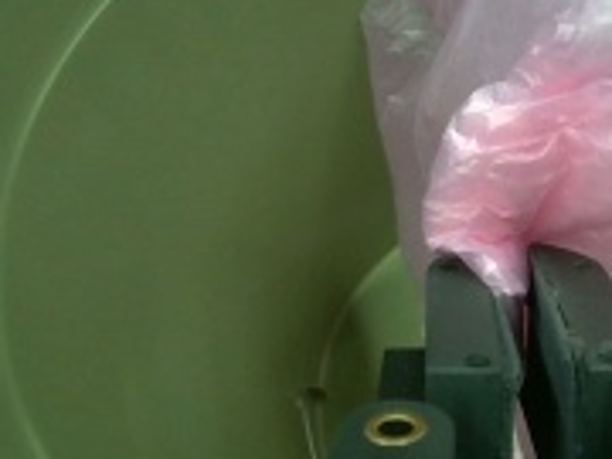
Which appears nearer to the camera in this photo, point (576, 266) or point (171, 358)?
point (576, 266)

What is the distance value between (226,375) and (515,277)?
0.137 m

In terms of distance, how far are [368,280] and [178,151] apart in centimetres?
9.9

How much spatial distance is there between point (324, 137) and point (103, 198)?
3.06 inches

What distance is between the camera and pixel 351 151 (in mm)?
253

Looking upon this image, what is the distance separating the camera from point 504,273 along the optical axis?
99 mm

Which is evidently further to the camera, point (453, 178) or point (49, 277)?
point (49, 277)

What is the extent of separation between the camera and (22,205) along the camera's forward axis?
0.176 m

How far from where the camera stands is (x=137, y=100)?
0.653ft

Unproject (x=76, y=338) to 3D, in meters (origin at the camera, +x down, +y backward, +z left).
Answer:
(0.025, -0.178, 0.050)

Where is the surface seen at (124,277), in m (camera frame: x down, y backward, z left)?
(0.012, -0.196, 0.044)

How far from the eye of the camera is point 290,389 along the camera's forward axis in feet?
0.820

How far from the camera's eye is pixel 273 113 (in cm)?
22.8

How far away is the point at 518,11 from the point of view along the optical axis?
0.125m

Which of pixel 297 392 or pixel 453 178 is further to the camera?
pixel 297 392

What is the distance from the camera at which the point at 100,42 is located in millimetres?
190

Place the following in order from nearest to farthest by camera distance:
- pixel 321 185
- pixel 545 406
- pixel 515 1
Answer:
1. pixel 545 406
2. pixel 515 1
3. pixel 321 185

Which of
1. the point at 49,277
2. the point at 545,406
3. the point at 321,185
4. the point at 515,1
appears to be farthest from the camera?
the point at 321,185

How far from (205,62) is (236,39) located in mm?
11

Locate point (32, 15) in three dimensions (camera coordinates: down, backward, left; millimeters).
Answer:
(-47, -177, 58)

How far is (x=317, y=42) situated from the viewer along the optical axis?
22.5 cm

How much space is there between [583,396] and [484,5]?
0.287 feet
